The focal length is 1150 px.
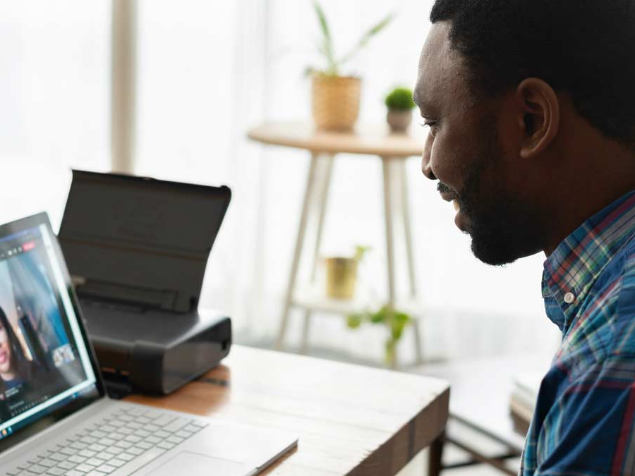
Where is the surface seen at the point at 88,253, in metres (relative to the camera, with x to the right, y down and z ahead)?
(-0.29, 0.02, 1.43)

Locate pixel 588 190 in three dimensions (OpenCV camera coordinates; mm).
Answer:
(222, -40, 972)

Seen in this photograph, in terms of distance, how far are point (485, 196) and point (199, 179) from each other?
8.61 feet

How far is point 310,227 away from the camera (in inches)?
138

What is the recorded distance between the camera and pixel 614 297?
2.75 feet

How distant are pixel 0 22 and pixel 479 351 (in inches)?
72.9

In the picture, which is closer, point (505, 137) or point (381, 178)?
point (505, 137)

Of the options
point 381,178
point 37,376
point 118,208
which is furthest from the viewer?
point 381,178

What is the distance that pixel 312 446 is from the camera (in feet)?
3.94

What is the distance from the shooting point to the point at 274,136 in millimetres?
2874

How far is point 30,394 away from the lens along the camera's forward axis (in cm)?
117

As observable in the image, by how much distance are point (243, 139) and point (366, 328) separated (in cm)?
68

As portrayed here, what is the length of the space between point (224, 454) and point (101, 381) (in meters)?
0.21

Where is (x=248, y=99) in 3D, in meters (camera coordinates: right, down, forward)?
(-0.21, -0.41, 3.44)

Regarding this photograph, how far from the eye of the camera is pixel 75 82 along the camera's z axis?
3665 mm

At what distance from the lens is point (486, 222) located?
1.03m

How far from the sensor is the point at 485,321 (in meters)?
3.48

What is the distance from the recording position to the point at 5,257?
120cm

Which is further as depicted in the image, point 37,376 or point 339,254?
point 339,254

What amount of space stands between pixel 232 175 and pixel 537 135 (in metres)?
2.58

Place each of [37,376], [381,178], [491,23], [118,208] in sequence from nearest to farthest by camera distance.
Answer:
1. [491,23]
2. [37,376]
3. [118,208]
4. [381,178]

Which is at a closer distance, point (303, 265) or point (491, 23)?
point (491, 23)

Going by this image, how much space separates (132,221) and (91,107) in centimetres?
234
